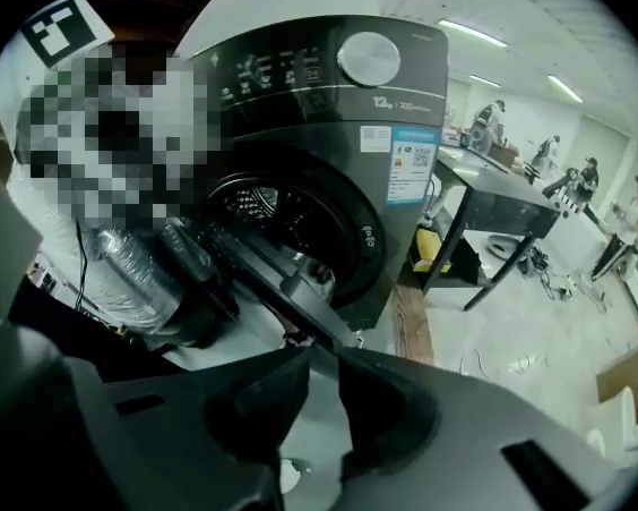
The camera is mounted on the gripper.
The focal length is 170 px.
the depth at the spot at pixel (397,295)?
about 0.771 m

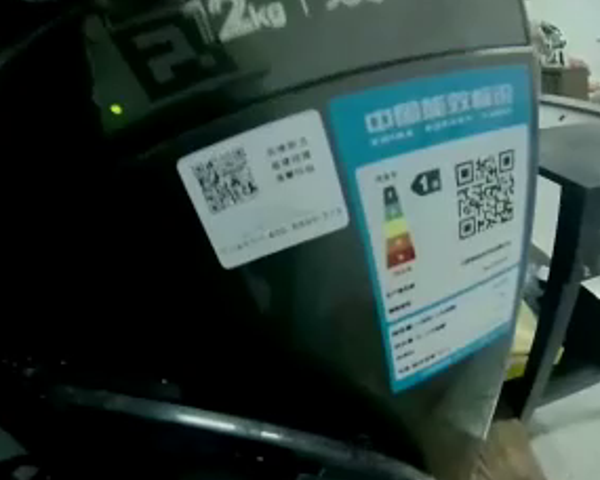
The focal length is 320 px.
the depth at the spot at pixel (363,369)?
about 0.114 m

